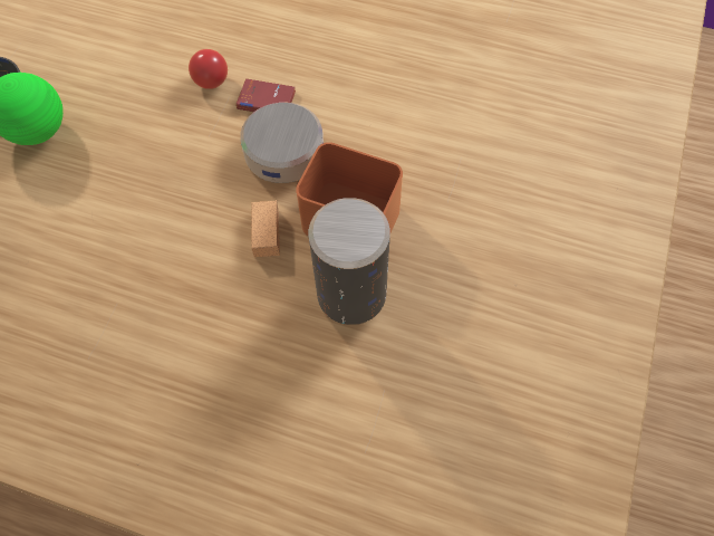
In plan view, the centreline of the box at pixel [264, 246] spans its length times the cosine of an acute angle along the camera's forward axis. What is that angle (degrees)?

3

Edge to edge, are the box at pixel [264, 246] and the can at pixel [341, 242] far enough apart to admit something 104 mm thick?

Nope.

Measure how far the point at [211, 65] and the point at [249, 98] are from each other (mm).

53

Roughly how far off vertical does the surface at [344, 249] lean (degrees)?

90

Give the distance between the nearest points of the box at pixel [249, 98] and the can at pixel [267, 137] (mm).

4

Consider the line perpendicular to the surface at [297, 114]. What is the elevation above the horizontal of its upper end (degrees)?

90

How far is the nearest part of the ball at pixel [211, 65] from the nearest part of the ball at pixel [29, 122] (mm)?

137

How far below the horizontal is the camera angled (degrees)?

63

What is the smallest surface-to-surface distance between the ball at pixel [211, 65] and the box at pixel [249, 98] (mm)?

20

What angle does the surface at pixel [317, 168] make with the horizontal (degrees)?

90

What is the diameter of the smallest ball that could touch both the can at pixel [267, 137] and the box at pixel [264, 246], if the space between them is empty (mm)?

30

